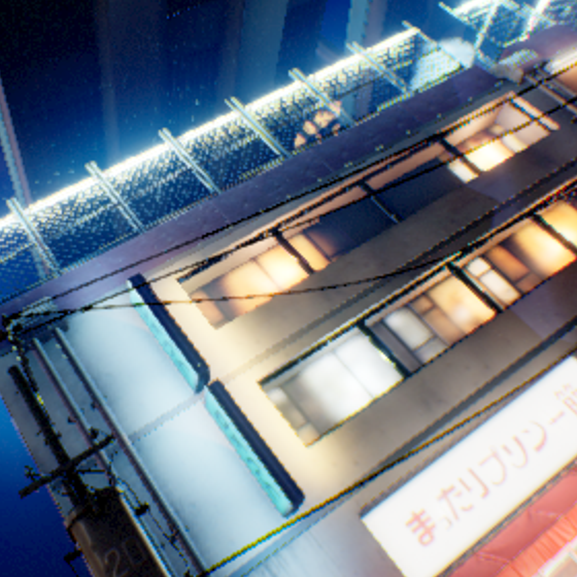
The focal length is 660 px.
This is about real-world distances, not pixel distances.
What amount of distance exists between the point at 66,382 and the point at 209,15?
21676 millimetres

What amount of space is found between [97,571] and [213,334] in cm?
642

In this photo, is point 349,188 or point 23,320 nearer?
point 23,320

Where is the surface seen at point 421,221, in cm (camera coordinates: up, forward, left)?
(165, 1645, -300)

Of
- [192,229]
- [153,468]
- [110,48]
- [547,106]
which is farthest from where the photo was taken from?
[110,48]

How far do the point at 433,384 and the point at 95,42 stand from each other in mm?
20096

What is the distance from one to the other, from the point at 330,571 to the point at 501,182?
410 inches

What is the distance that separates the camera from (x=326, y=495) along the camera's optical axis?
12.6m

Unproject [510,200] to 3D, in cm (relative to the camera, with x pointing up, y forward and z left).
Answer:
(221, 1721, -521)

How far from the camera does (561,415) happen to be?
14.6m

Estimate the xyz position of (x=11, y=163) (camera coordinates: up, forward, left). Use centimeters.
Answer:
(616, 3036, 1374)

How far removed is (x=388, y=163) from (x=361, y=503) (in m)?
8.76

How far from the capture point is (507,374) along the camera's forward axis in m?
14.6

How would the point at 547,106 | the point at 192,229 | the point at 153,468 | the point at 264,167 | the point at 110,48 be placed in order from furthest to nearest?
the point at 110,48 > the point at 547,106 > the point at 264,167 > the point at 192,229 > the point at 153,468

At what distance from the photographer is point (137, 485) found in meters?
12.0

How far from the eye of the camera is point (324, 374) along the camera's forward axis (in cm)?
1506

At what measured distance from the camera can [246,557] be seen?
11.8 metres

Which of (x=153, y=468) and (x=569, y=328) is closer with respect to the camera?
(x=153, y=468)

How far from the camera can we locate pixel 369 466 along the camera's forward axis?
1303cm

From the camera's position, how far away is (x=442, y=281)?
16.9 m

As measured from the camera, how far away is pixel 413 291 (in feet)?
53.6

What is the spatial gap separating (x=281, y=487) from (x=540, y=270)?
30.8 feet

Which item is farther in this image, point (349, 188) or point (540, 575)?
point (349, 188)
